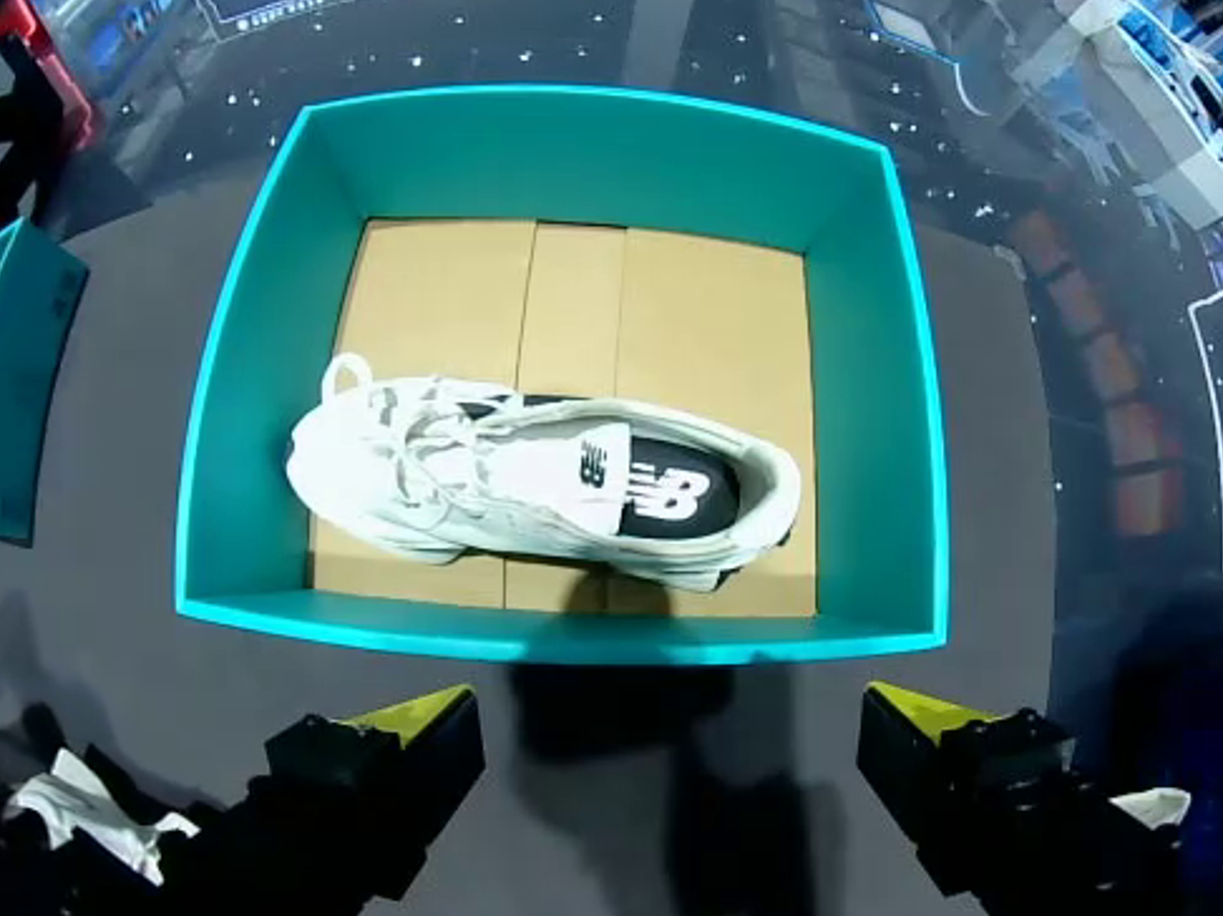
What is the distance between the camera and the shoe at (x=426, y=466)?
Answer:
Close to 9.4 in.
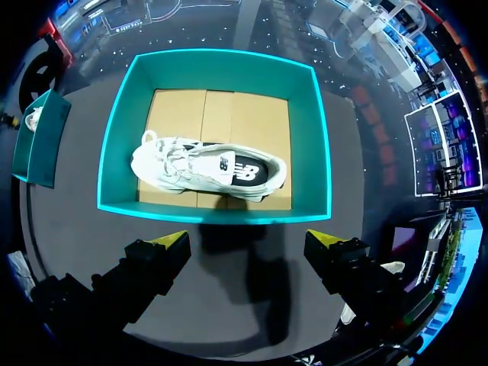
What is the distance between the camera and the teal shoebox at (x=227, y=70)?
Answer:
Close to 11.3 in.
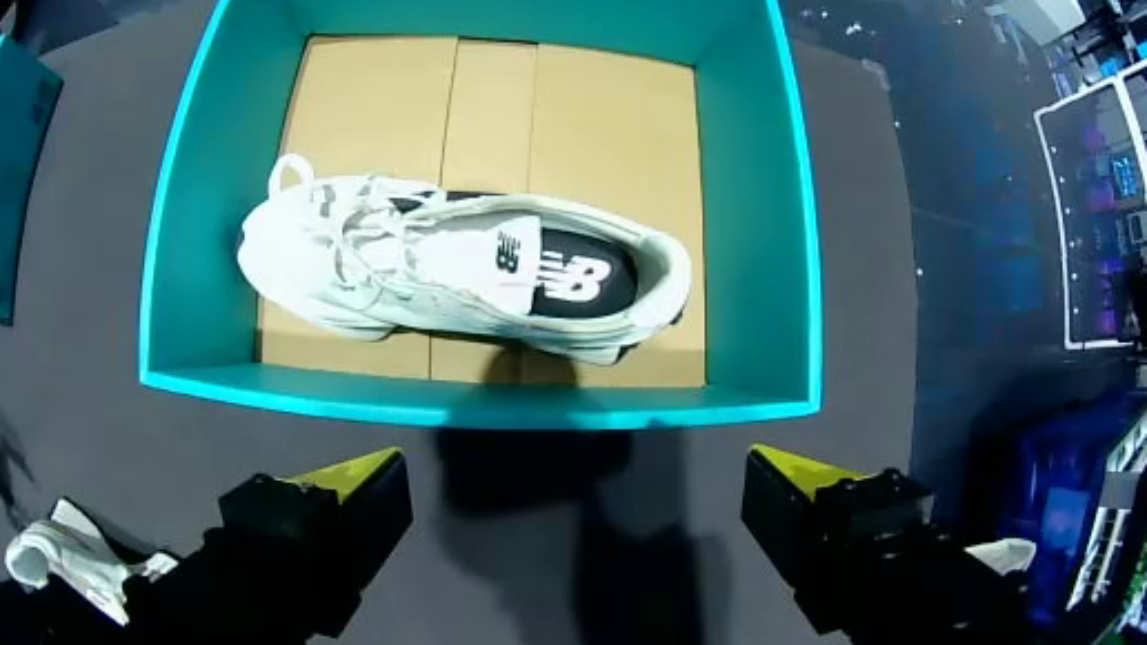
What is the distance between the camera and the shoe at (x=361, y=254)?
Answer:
Close to 9.4 in.
